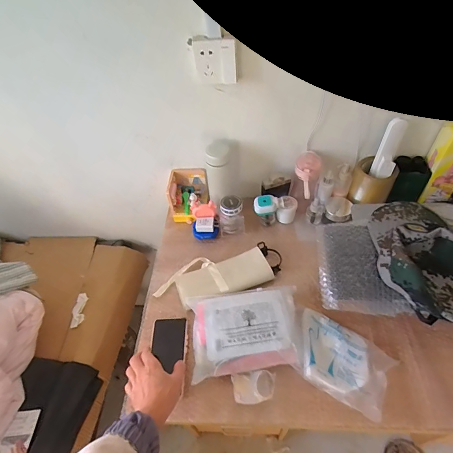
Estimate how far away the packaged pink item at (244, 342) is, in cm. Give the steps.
Edge pixels: (192, 335), (295, 335)
Actual size ≈ 22.4 cm
Apparent size = 295 - 192 = 103 px
Focal length ≈ 310 px
Distance from the camera = focal length * actual size / apparent size = 310 * 22.4 / 103 = 67.4 cm
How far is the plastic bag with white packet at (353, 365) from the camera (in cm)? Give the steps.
Edge pixels: (296, 312), (380, 421)
Actual size ≈ 28.5 cm
Apparent size = sqrt((380 - 296)^2 + (421 - 312)^2) = 138 px
Distance from the camera = focal length * actual size / apparent size = 310 * 28.5 / 138 = 64.0 cm
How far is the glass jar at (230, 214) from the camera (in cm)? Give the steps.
Edge pixels: (229, 195), (232, 234)
Actual size ≈ 11.0 cm
Apparent size = sqrt((232 - 229)^2 + (234 - 195)^2) = 39 px
Distance from the camera = focal length * actual size / apparent size = 310 * 11.0 / 39 = 87.4 cm
